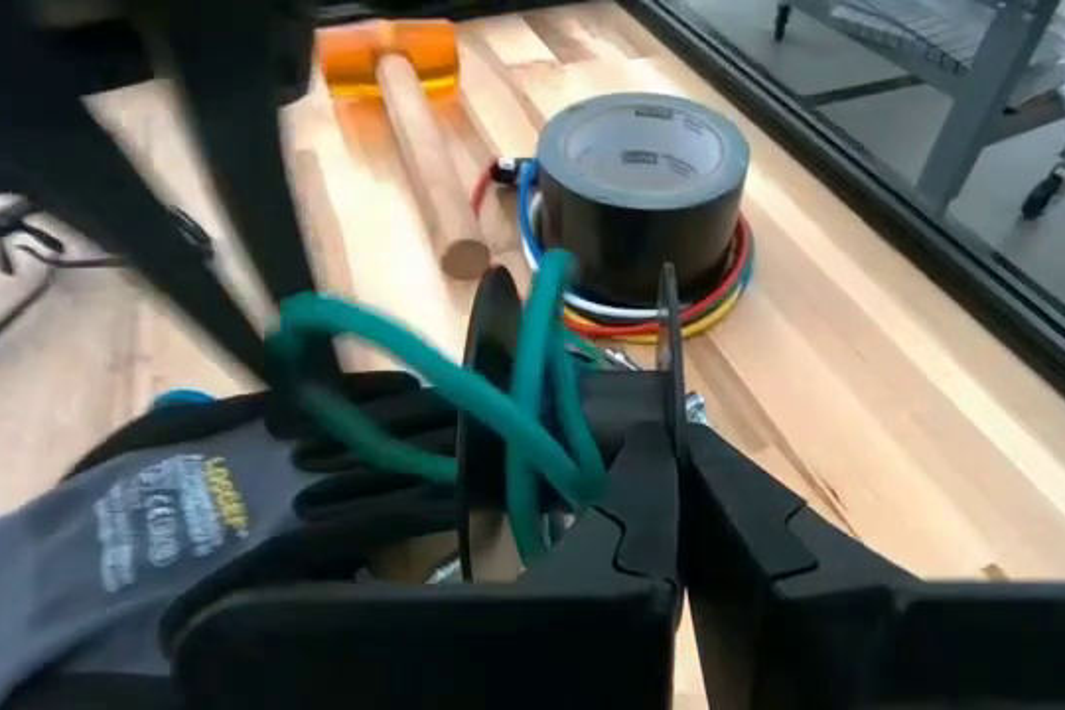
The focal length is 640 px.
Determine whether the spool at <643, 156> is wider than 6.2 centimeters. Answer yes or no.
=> Yes
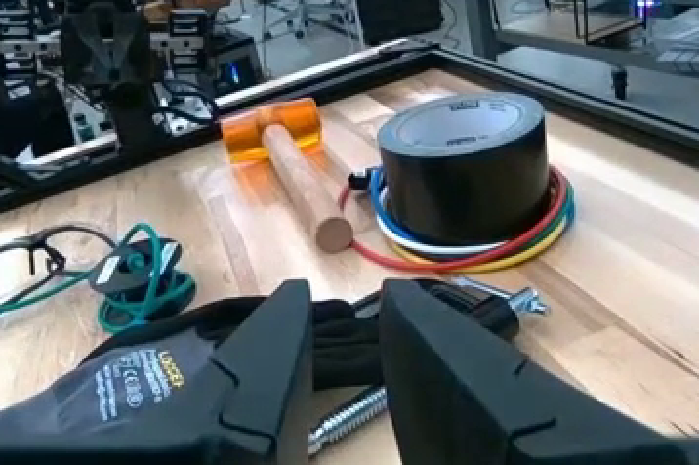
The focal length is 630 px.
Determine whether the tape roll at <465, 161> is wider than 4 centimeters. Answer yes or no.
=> Yes
